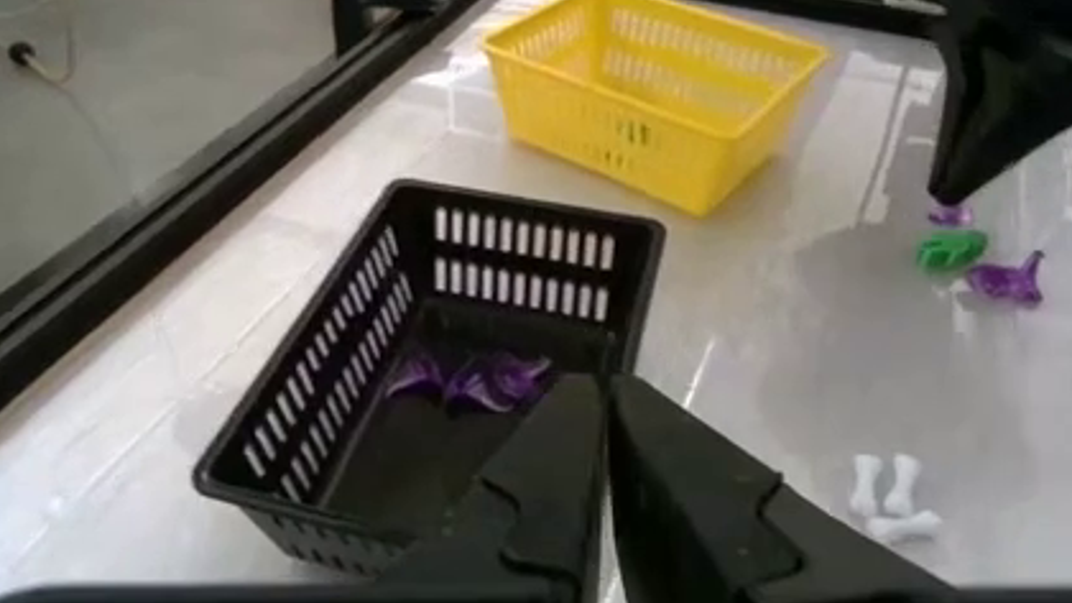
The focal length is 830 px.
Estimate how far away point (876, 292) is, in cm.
36.5
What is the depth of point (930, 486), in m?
0.289
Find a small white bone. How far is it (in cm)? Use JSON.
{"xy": [907, 466], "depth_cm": 29.1}
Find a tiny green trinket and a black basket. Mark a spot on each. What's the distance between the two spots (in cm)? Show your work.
Tiny green trinket: pixel (950, 249), depth ≈ 37.3 cm
Black basket: pixel (476, 272), depth ≈ 34.3 cm
Offset in the image plane ≈ 21.3 cm
Depth offset = 37.3 - 34.3 = 3.0 cm
Straight-line distance = √(offset in the image plane² + depth offset²) = √(21.3² + 3.0²) = 21.5 cm
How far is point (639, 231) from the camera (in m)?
0.314
